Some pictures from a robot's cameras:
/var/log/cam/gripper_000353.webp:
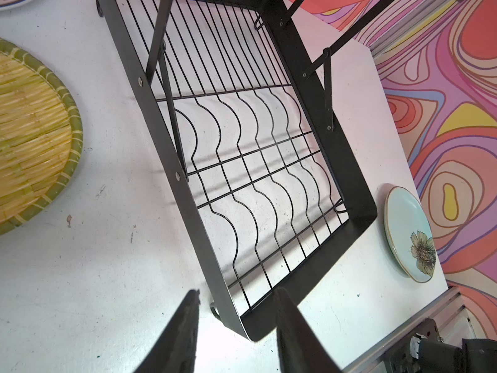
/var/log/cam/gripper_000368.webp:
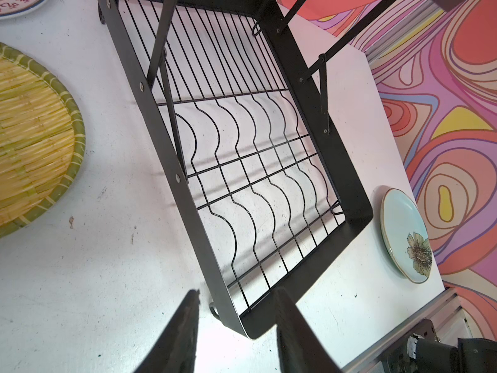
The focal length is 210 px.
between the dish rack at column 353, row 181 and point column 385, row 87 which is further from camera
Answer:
point column 385, row 87
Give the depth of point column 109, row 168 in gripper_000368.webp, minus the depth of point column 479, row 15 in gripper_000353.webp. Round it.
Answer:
-34 centimeters
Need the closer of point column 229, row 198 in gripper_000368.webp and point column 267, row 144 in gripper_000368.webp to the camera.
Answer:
point column 229, row 198 in gripper_000368.webp
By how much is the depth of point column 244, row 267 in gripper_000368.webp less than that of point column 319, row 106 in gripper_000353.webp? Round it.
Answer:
9 centimeters
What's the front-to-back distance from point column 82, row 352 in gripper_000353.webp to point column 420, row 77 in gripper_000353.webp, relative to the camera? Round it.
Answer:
49 centimeters
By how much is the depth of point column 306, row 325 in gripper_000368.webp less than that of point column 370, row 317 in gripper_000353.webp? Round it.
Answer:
31 centimeters
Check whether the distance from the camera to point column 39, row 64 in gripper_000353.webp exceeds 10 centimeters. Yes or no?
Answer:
yes
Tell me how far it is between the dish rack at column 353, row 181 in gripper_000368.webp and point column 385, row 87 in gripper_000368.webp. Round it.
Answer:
58 centimeters
